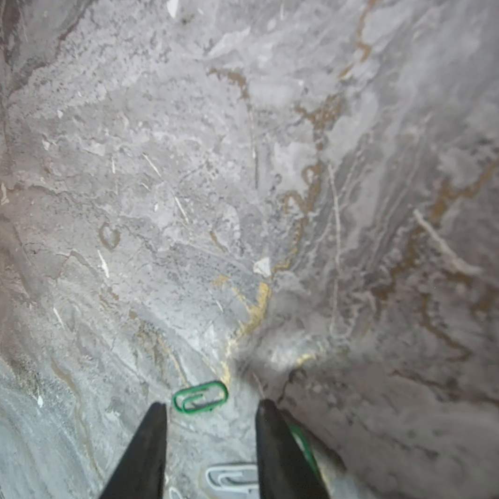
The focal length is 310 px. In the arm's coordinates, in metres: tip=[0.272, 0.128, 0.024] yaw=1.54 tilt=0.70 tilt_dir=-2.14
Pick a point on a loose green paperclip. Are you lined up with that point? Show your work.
Loose green paperclip: pixel (201, 396)
Where the gripper would land if lowered straight down: (243, 393)
Offset right in the picture ≈ -0.019 m
Offset up in the picture ≈ -0.009 m
Picture right, in the arm's axes = (cos(yaw), sin(yaw)) = (cos(1.54), sin(1.54)) = (0.031, 1.000)
Picture up, in the arm's axes = (-sin(yaw), cos(yaw)) = (-1.000, 0.031)
Move = offset right × picture right + offset up × picture up = -0.019 × (0.031, 1.000) + (-0.009) × (-1.000, 0.031) = (0.008, -0.019) m
Goal = tip + move = (0.272, 0.128) + (0.008, -0.019) = (0.280, 0.109) m
Length of the move = √(0.008² + (-0.019)²) = 0.021 m
Lined up (within 0.02 m)? 0.021 ≥ 0.02, so no
